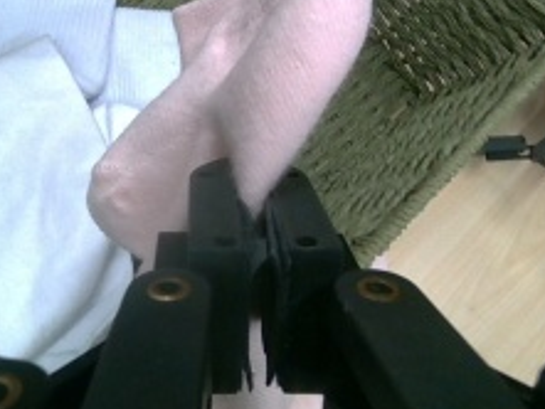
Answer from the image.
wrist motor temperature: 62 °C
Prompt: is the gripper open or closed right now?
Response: Closed, or nearly so

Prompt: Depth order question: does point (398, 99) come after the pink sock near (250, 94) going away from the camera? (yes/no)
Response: yes

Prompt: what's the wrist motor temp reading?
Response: 62 °C

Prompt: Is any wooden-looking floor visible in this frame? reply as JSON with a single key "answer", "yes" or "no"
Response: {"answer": "yes"}

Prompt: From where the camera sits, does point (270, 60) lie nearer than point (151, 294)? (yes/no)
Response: no

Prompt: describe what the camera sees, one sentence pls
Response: A black gripper is at a pale pink sock-like fabric item, with white fabric to the left and a green woven surface above a light wood floor.

